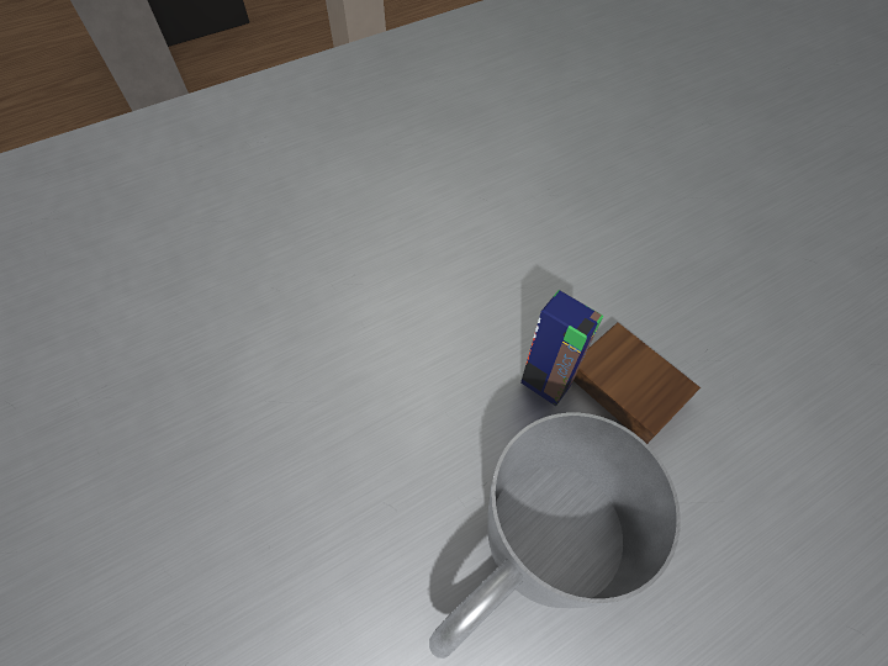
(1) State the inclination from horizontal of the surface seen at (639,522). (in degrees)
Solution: 87
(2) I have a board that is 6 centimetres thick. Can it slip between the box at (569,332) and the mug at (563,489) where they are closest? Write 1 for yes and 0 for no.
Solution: 0
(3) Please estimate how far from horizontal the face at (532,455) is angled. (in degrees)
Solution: 86
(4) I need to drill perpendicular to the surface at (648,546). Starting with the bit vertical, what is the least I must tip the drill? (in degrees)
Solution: 87
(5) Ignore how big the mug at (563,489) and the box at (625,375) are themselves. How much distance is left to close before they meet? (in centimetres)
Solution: 3
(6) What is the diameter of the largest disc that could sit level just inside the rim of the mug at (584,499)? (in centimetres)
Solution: 7
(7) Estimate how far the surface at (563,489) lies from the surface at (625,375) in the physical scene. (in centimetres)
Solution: 7
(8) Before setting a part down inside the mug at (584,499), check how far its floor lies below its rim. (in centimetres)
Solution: 6
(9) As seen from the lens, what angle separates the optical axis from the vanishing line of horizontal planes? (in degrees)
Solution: 59
